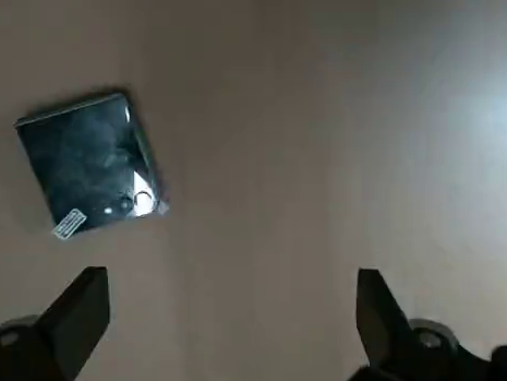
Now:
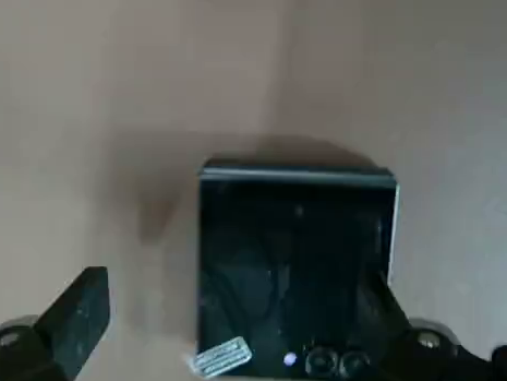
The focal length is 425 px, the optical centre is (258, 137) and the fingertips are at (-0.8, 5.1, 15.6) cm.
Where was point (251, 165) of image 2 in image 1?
[45, 111]
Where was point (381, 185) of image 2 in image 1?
[114, 99]
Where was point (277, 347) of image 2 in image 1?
[98, 205]
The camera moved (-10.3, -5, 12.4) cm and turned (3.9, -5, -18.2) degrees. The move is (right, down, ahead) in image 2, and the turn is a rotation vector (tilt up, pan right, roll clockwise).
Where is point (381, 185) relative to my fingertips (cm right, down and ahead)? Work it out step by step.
Same point in image 1: (114, 99)
Lens distortion: small
Without the rotation = (114, 99) rotated by (-3.9, 5, 18.2) degrees = (168, 92)
Shift in x = 168 - 381 = -213 px
Pixels from centre = 168 - 258 = -90 px
Depth = (focal length × move right - pixels from centre × move ahead) / shift = (425 × (-10.3) - (-90) × 12.4) / (-213) = (-4377.5 - (-1116)) / (-213) = -3261.5 / (-213) = 15.3 cm
Right of the camera = (x - centre x) × depth / focal length = (381 - 258) × 15.3 / 425 = 4.4 cm
Down from the camera = (y - centre y) × depth / focal length = (185 - 137) × 15.3 / 425 = 1.7 cm
Offset = (right, down, depth) - fingertips = (4.4, 1.7, 15.3) - (-0.8, 5.1, 15.6) = (5.2, -3.4, -0.3) cm
If I closed now, would that point be between the fingertips? no
